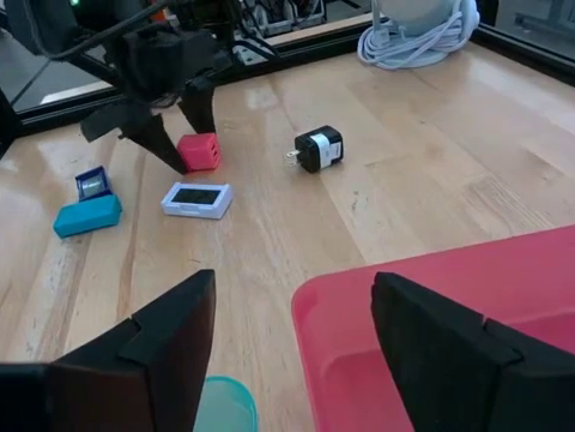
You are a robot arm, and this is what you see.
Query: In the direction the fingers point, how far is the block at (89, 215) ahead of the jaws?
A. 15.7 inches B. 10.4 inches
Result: B. 10.4 inches
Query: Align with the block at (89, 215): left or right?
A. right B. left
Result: B. left
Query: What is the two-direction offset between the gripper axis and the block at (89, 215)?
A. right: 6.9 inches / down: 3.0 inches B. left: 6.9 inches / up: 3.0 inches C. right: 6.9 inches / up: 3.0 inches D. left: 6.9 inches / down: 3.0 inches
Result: D. left: 6.9 inches / down: 3.0 inches
